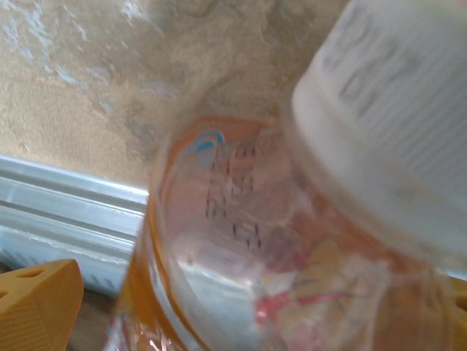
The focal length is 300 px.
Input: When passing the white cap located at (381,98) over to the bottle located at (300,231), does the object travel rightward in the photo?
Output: No
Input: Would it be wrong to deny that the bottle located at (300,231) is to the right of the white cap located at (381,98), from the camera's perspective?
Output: No
